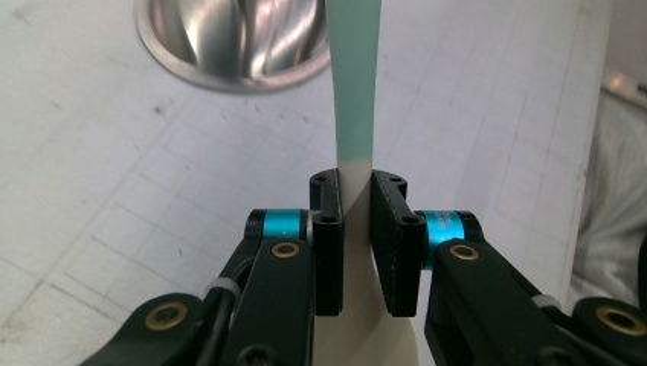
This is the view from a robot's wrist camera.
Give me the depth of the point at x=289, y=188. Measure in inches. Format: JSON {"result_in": 7.5}
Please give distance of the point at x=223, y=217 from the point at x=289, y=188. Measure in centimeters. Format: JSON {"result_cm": 3.9}
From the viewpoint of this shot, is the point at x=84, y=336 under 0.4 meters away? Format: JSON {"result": true}
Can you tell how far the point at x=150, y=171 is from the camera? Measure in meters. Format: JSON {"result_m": 0.185}
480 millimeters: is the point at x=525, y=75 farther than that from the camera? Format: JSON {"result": false}
